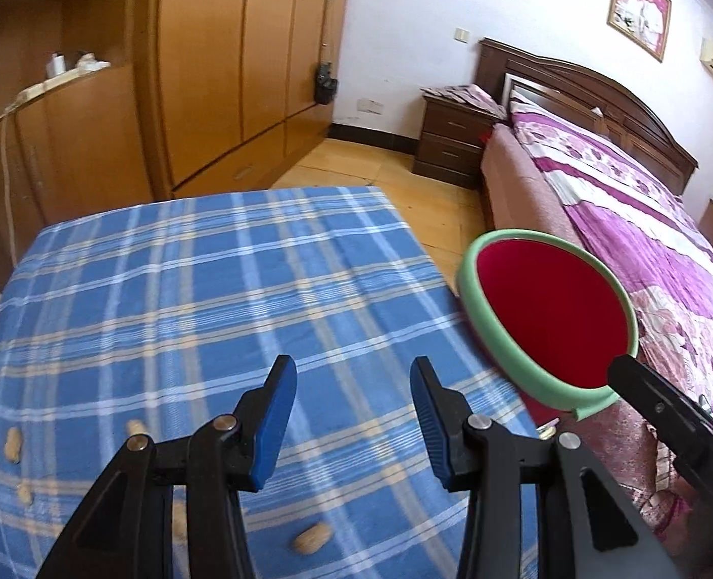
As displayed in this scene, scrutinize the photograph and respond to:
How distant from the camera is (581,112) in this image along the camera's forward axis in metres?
1.383

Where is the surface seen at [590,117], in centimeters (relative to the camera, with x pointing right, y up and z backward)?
(154.9, 112.4, -137.8)

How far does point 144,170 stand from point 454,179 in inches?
65.44

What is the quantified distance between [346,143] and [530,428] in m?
2.200

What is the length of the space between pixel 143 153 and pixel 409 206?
48.57 inches

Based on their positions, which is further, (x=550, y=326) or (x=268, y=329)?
(x=550, y=326)

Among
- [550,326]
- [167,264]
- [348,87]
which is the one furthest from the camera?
[348,87]

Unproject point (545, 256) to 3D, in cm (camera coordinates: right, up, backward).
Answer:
(26.4, 4.5, -37.7)

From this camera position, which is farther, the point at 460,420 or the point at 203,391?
the point at 203,391

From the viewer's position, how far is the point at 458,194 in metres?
1.716

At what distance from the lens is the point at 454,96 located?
4.918 feet

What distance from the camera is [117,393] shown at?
18.3cm

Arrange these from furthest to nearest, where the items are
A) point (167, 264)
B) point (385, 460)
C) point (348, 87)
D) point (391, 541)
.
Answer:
point (348, 87), point (167, 264), point (385, 460), point (391, 541)

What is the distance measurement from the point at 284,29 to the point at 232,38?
390mm

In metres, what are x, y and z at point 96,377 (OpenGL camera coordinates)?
(-0.218, -0.075, -0.185)

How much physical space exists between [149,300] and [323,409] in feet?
0.638

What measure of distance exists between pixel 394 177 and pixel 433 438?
71.94 inches

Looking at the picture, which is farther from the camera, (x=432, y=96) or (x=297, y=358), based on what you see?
(x=432, y=96)

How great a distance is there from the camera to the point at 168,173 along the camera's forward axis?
735mm

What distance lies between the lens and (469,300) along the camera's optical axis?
275 mm

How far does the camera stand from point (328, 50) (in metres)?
1.421

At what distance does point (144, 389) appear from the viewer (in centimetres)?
19.2

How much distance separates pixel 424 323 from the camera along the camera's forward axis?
27.9 centimetres
